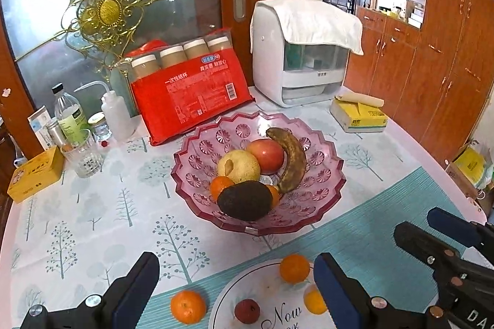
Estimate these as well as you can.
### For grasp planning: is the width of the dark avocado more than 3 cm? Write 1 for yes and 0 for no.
1

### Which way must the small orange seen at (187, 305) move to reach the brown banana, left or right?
right

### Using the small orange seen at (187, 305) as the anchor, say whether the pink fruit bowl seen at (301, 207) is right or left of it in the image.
right

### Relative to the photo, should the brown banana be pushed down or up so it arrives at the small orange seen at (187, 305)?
down

